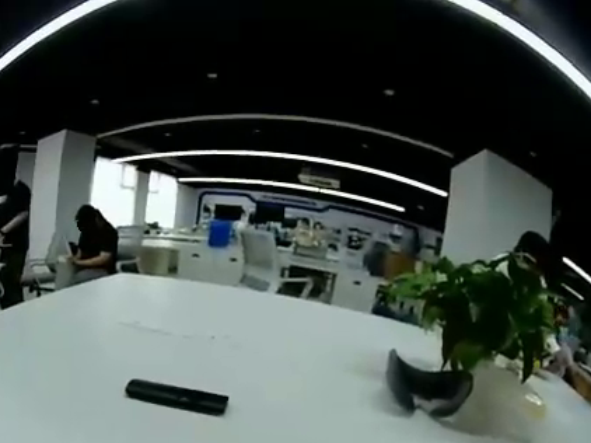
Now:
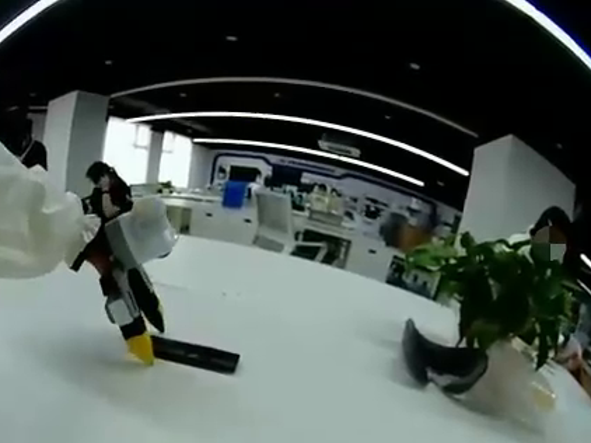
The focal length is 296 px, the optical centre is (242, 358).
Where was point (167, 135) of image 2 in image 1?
[152, 175]
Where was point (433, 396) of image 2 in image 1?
[421, 421]
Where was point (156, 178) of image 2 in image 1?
[143, 219]
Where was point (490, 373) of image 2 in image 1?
[476, 392]
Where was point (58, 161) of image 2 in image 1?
[47, 202]
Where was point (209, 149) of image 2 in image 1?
[194, 188]
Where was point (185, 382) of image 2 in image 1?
[178, 424]
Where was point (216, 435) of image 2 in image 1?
out of view
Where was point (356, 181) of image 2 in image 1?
[338, 212]
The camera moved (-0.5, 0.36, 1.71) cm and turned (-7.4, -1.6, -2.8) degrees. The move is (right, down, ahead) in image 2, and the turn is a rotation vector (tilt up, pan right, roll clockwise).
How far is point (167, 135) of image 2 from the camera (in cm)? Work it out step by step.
Same point in image 1: (152, 175)
Lens distortion: too large to triangulate
Estimated depth ≈ 408.2 cm
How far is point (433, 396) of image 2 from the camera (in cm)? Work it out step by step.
Same point in image 1: (421, 421)
Lens distortion: too large to triangulate
Estimated depth ≈ 41.2 cm
